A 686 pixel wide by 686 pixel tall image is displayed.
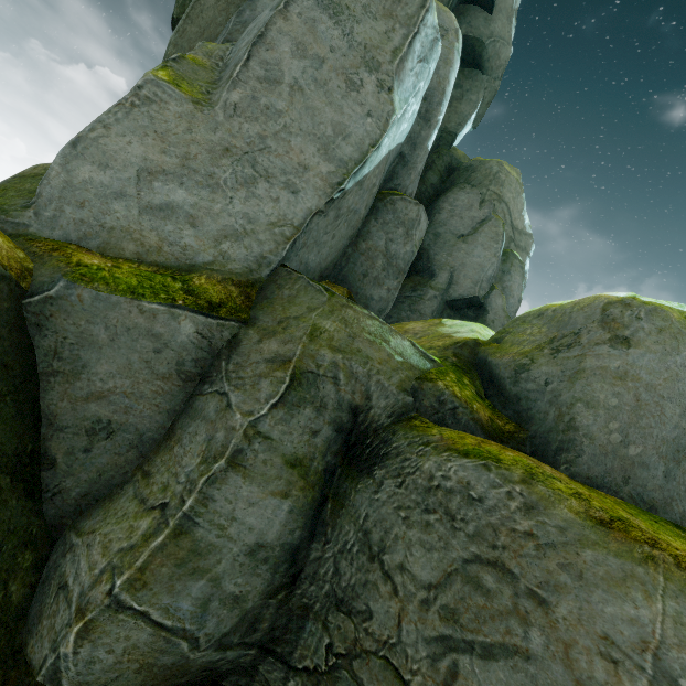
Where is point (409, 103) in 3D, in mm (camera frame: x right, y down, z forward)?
(1428, -5104, 7504)

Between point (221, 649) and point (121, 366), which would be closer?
point (221, 649)

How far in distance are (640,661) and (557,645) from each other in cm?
49

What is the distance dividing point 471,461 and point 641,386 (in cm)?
227

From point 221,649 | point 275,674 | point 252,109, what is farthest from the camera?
point 252,109

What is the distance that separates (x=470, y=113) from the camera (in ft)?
42.2

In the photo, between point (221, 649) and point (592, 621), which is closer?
point (592, 621)

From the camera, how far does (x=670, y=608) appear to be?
2.42 metres

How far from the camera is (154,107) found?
5340mm

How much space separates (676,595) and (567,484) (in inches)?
38.9

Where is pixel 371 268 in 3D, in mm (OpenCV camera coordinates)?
(697, -1819, 8643)

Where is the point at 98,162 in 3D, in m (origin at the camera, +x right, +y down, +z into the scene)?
(-3.46, -2.56, 5.05)

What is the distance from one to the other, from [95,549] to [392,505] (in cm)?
293

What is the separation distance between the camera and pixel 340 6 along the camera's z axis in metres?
6.28

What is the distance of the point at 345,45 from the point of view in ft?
20.7

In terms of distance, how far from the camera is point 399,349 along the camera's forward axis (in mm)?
4863

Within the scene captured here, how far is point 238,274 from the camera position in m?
5.47

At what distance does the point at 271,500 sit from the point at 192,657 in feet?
4.82

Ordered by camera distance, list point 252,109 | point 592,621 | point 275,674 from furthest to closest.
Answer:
point 252,109
point 275,674
point 592,621

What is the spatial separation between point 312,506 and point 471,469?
1.81 m

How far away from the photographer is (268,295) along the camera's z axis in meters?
5.29

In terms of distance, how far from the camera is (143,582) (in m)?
3.11

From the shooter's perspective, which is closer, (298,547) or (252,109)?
(298,547)
